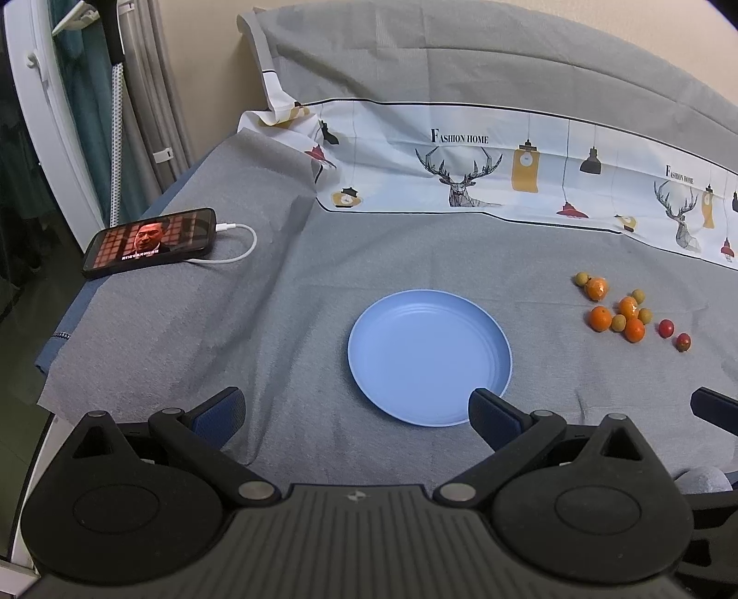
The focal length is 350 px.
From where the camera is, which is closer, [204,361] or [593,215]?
[204,361]

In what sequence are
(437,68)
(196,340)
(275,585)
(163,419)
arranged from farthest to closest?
(437,68), (196,340), (163,419), (275,585)

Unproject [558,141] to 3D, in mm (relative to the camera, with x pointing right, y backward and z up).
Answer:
(433, -589, 362)

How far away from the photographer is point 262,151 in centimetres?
45.3

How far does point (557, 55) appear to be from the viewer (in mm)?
474

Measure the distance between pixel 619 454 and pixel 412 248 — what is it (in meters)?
0.509

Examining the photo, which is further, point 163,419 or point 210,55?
point 210,55

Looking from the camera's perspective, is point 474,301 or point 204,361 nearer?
point 204,361

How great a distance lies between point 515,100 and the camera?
55.9 centimetres

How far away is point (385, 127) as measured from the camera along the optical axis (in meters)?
0.636

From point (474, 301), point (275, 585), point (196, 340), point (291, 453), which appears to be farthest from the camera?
point (474, 301)

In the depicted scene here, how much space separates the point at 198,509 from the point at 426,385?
357 millimetres

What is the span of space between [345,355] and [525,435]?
0.340 metres

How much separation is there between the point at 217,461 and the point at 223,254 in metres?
0.307

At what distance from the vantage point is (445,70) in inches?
21.58

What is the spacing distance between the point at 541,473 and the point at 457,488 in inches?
0.79

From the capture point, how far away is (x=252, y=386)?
38.5cm

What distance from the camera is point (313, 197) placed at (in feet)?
1.786

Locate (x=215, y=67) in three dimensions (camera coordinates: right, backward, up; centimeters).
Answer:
(-40.1, -72.1, 67.0)

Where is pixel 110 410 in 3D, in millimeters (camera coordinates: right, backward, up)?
(-197, -212, -81)

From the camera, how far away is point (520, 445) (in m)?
0.075

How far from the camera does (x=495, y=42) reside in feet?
1.621

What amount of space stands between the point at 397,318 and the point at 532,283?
0.238 meters
